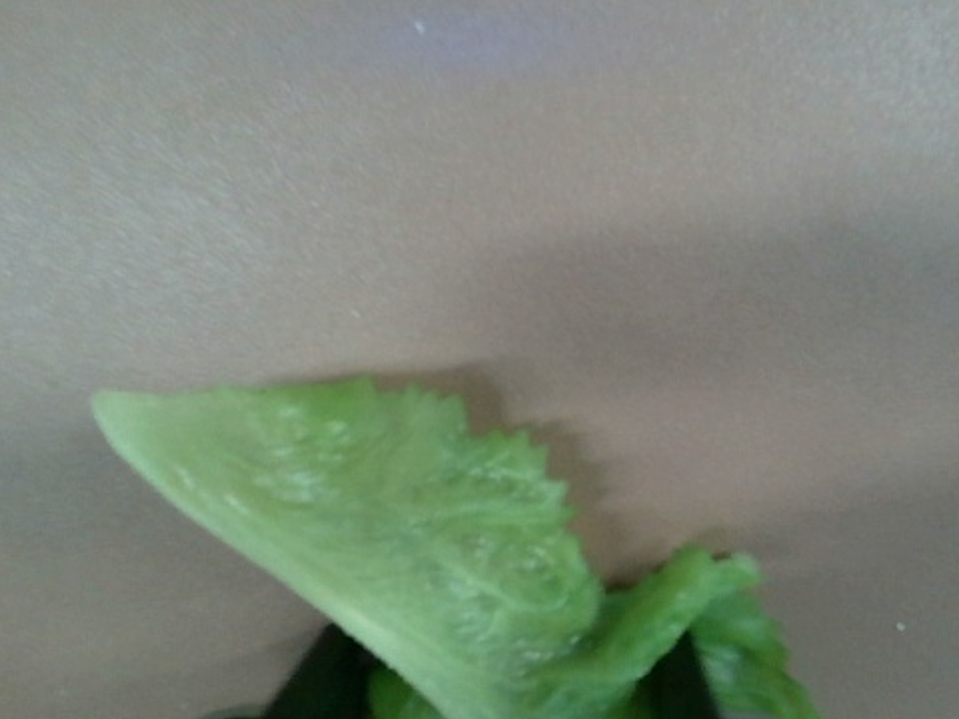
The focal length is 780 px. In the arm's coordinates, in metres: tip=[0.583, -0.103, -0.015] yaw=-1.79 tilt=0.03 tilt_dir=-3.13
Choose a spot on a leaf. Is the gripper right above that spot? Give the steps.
Leaf: at (458, 582)
Where the gripper would land: (511, 666)
Offset right in the image ≈ -0.006 m
Offset up in the image ≈ 0.032 m
Image right, in the arm's axes = (cos(yaw), sin(yaw)) = (cos(-1.79), sin(-1.79)) = (-0.217, -0.976)
Image up, in the arm's axes = (-sin(yaw), cos(yaw)) = (0.976, -0.217)
Move = offset right × image right + offset up × image up = -0.006 × (-0.217, -0.976) + 0.032 × (0.976, -0.217) = (0.033, -0.001) m
Goal = tip + move = (0.583, -0.103) + (0.033, -0.001) = (0.616, -0.104) m
Length of the move = √(0.033² + (-0.001)²) = 0.033 m
Lined up (within 0.02 m)? 0.033 ≥ 0.02, so no
